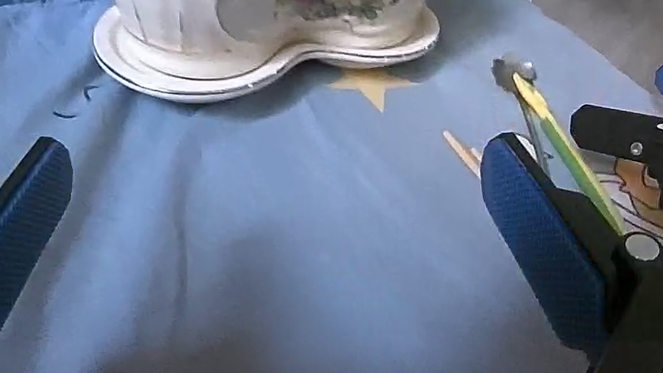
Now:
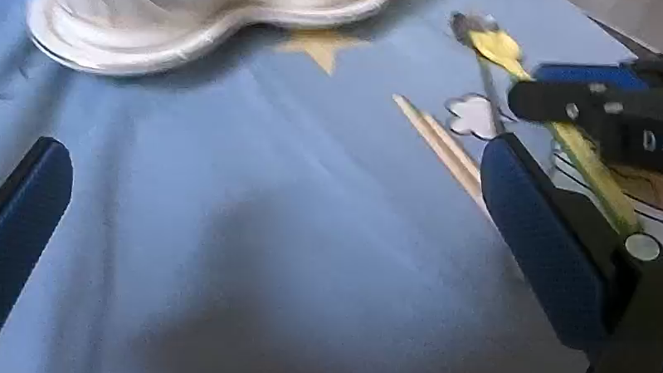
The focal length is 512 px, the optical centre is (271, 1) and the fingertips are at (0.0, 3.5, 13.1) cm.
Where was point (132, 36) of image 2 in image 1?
[202, 64]
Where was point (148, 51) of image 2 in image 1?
[216, 79]
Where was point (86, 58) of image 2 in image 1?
[153, 83]
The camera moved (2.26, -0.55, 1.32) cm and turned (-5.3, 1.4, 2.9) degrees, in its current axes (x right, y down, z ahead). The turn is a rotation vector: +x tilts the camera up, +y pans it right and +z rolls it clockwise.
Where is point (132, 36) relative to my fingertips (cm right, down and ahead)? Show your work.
Match in image 1: (202, 64)
Lens distortion: small
Corrected for the turn = (202, 64) rotated by (5.3, -1.4, -2.9) degrees = (192, 20)
Parallax in x = 192 − 132 = 60 px
Pixels from centre = 192 − 271 = -79 px
Depth = (focal length × move right − pixels from centre × move ahead) / parallax = (512 × 2.26 − (-79) × 1.32) / 60 = (1157.12 − (-104.28)) / 60 = 1261.4 / 60 = 21.0 cm
Right of the camera ≈ -5.9 cm
Down from the camera ≈ 1.4 cm
From the fingertips = (right, down, depth) − fingertips = (-5.9, 1.4, 21.0) − (0.0, 3.5, 13.1) = (-5.9, -2.1, 7.9) cm
Is that point where the fingertips would close? no
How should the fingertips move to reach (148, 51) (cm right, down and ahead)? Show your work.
Match in image 1: (216, 79)
Lens distortion: small
Corrected for the turn = (216, 79) rotated by (5.3, -1.4, -2.9) degrees = (207, 34)
Parallax in x = 207 − 148 = 59 px
Pixels from centre = 207 − 271 = -64 px
Depth = (focal length × move right − pixels from centre × move ahead) / parallax = (512 × 2.26 − (-64) × 1.32) / 59 = (1157.12 − (-84.48)) / 59 = 1241.6 / 59 = 21.0 cm
Right of the camera = (x − centre x) × depth / focal length = (148 − 271) × 21.0 / 512 = -5.0 cm
Down from the camera = (y − centre y) × depth / focal length = (51 − 1) × 21.0 / 512 = 2.1 cm
From the fingertips = (right, down, depth) − fingertips = (-5.0, 2.1, 21.0) − (0.0, 3.5, 13.1) = (-5.0, -1.4, 7.9) cm
Is that point where the fingertips would close? no
